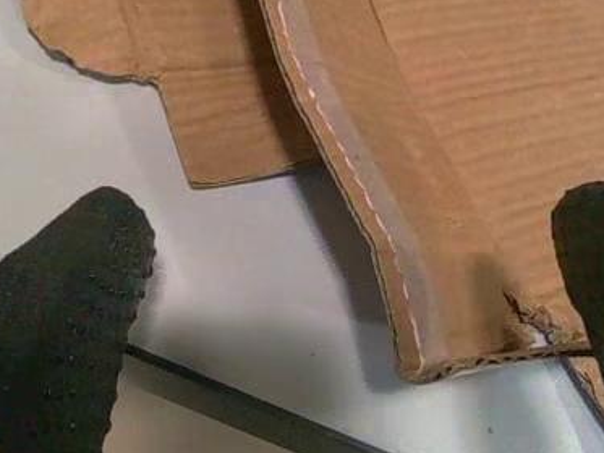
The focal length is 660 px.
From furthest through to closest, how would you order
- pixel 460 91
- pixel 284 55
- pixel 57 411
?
pixel 460 91 > pixel 284 55 > pixel 57 411

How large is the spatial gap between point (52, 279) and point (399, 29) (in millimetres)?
127

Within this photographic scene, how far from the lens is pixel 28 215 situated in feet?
0.422

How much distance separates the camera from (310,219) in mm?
148

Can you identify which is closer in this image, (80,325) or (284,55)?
(80,325)

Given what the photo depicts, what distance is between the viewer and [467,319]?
12.9cm

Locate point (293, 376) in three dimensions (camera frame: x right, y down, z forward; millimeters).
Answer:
(-2, 29, 129)

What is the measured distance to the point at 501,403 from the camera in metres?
0.141

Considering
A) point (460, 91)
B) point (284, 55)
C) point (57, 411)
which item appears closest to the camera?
point (57, 411)

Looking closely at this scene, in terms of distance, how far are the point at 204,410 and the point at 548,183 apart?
0.102m

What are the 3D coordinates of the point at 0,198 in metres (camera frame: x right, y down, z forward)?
(-0.059, -0.006, 0.129)

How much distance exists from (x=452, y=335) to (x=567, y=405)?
1.66 inches

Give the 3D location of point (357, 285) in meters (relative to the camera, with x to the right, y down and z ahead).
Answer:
(0.012, 0.013, 0.143)

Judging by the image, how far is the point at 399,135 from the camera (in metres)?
0.148

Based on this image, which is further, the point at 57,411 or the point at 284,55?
the point at 284,55

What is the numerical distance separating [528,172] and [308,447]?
8.9cm

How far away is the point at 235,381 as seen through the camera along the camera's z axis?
125 millimetres

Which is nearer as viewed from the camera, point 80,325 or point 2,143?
point 80,325

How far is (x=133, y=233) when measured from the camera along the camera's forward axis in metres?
0.095

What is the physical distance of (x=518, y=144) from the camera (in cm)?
17.2

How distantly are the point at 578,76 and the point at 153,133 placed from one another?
0.415ft

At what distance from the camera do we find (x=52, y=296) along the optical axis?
0.073 m

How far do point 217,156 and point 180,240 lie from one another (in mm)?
21
